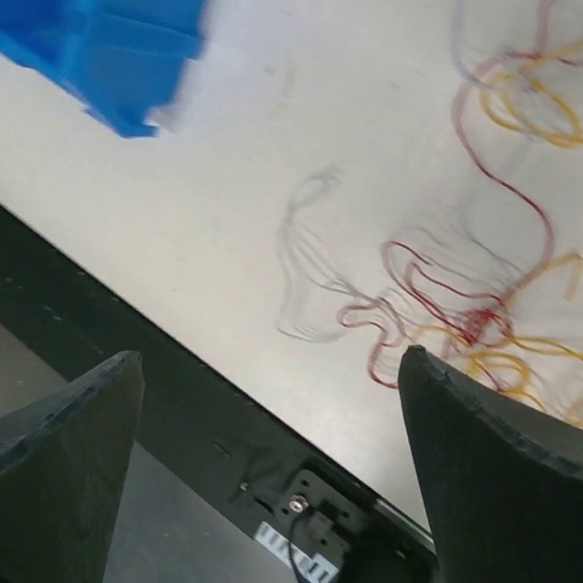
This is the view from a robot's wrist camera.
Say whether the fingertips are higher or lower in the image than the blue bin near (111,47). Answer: lower
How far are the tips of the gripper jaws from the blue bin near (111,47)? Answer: 239 mm
